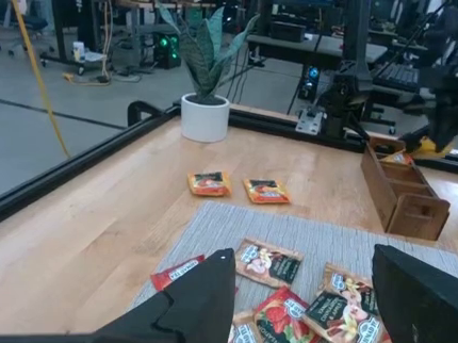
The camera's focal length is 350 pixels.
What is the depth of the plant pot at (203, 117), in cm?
69.2
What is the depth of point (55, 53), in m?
3.82
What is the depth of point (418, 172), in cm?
55.9
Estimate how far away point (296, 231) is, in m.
0.46
